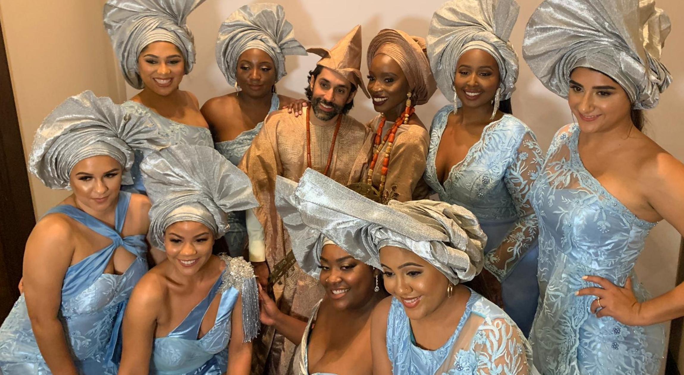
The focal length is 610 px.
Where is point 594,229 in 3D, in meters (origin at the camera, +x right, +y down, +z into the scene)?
(0.83, 0.14, 2.01)

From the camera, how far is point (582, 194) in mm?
2025

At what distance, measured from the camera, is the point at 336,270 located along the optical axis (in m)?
2.20

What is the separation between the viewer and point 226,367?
101 inches

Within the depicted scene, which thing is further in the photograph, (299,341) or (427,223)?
(299,341)

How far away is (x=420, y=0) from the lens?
355 cm

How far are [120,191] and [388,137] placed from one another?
1.17 meters

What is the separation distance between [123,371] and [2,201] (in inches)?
49.4

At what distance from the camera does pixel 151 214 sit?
2.39 metres

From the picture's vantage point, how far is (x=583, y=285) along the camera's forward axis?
2.11 meters

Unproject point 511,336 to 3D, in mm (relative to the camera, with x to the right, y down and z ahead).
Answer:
(512, 447, 1832)

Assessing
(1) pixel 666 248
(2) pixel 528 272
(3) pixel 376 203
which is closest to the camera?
(3) pixel 376 203

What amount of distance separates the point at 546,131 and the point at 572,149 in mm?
1541

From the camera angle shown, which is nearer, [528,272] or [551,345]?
[551,345]

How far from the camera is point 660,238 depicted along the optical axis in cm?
344

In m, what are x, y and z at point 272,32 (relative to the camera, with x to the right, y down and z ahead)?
(-0.35, -0.79, 3.09)

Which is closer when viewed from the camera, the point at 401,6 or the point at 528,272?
the point at 528,272

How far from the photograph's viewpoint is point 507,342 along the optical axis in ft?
5.97

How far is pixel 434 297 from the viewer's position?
1910 millimetres

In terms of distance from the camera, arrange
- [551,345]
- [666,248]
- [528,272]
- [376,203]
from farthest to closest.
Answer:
[666,248], [528,272], [551,345], [376,203]

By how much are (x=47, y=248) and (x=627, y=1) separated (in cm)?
216

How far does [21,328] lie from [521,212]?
2117 mm

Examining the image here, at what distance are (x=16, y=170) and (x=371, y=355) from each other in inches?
80.6
